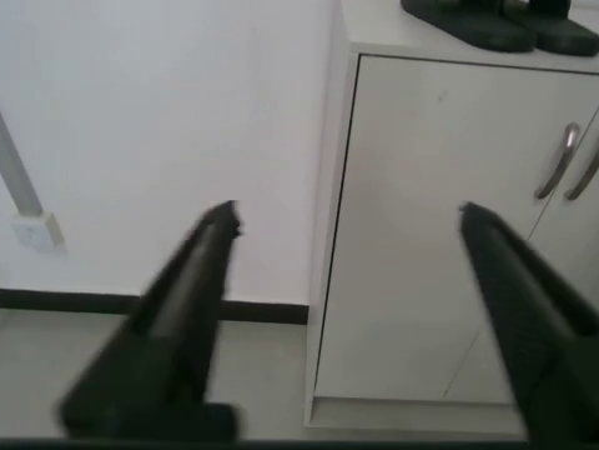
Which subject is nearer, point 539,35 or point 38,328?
point 539,35

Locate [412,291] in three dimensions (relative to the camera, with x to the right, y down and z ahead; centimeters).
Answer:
(17.8, 10.5, 62.6)

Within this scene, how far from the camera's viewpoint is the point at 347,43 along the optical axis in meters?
0.410

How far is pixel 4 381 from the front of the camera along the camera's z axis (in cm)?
97.4

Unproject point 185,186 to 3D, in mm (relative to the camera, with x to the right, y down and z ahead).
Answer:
(-243, -81, 878)

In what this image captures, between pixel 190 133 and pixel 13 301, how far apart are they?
2.366ft

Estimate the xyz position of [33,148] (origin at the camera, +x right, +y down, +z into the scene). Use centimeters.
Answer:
(-53.5, -15.4, 83.2)

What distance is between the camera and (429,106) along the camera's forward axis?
43.7cm

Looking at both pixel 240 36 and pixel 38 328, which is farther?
pixel 38 328

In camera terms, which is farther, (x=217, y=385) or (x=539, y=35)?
(x=217, y=385)

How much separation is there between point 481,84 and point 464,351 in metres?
0.511

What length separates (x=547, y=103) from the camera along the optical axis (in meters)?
0.435

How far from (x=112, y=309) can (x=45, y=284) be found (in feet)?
0.582

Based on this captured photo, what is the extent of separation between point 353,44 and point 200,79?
0.428 meters

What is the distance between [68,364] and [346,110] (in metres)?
0.966

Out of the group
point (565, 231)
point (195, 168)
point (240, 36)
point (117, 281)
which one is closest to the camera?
point (565, 231)

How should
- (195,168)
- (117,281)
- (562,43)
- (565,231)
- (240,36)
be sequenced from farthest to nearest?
1. (117,281)
2. (195,168)
3. (240,36)
4. (565,231)
5. (562,43)

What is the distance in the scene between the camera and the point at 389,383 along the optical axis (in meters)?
0.807

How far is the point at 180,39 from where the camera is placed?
70.7 cm

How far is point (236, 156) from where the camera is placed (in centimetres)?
83.2

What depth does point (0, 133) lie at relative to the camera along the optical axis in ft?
2.641

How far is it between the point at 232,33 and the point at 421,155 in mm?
422

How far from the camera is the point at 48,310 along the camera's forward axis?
110.4 cm
